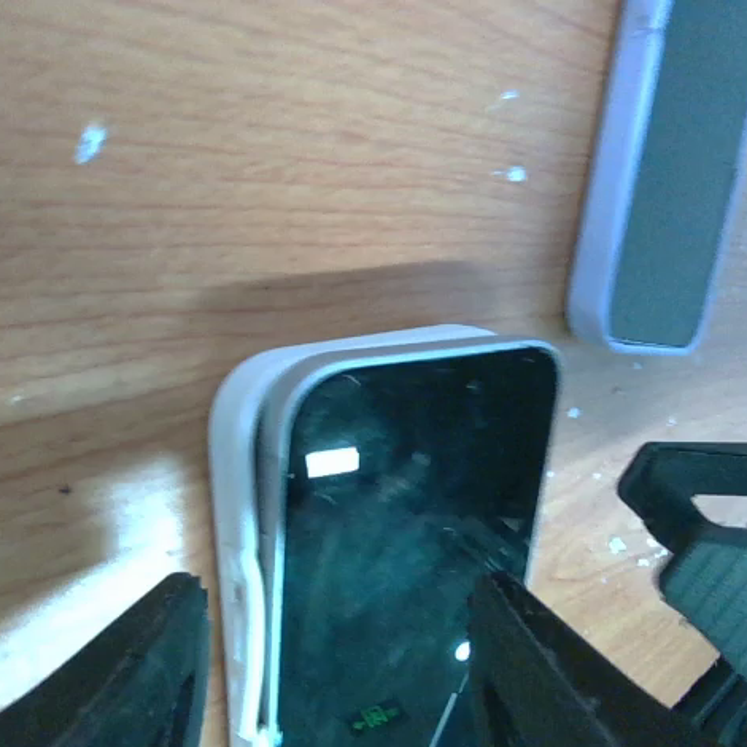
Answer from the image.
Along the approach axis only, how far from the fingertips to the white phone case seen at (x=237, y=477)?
1.6 centimetres.
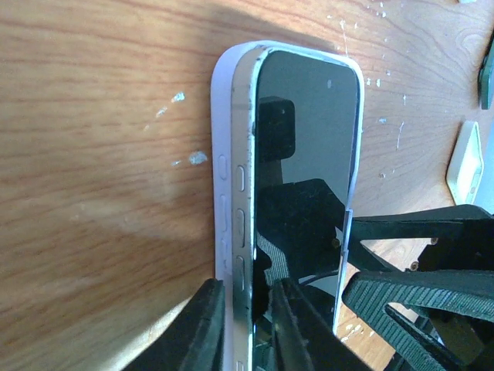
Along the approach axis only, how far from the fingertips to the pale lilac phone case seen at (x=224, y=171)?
0.9 centimetres.
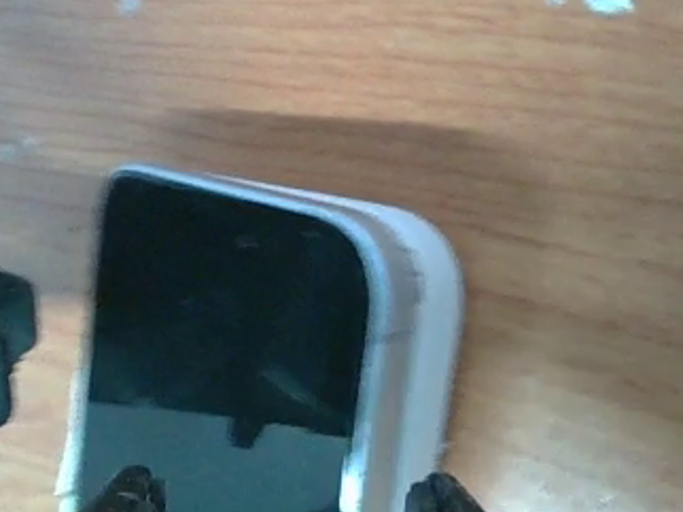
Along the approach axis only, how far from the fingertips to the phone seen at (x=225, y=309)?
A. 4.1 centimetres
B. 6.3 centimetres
A.
